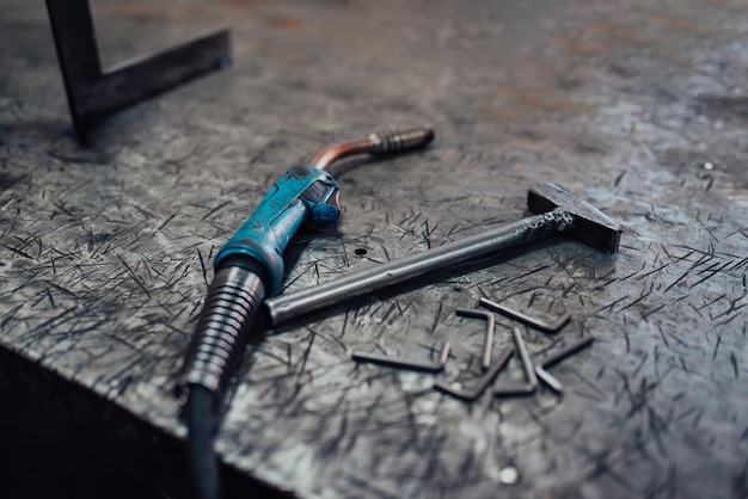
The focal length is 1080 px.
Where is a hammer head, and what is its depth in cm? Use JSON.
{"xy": [580, 213], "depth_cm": 79.9}
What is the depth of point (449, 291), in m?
0.75
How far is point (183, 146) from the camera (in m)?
0.96
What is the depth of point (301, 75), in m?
1.14
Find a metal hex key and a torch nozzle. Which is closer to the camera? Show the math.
Metal hex key: pixel (404, 362), depth ≈ 68.3 cm
Torch nozzle: pixel (375, 145), depth ≈ 92.9 cm
Depths: 68.3 < 92.9
Closer: metal hex key
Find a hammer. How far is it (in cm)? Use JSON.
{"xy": [463, 251], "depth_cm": 76.6}
